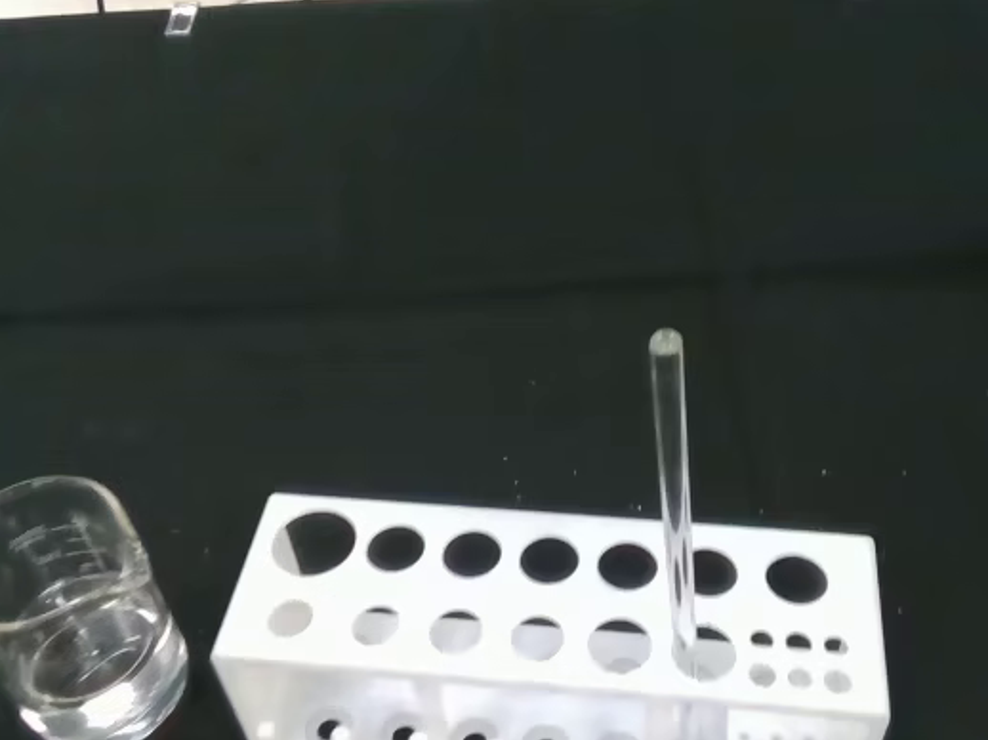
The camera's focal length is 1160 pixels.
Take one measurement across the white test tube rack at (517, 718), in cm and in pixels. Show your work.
Real size ≈ 22.5 cm
Opposite edges: (216, 668), (884, 668)
Size in the image = 884 - 216 = 668 px
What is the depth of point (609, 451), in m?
0.569
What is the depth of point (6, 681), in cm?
43.4
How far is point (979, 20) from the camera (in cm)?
83.1
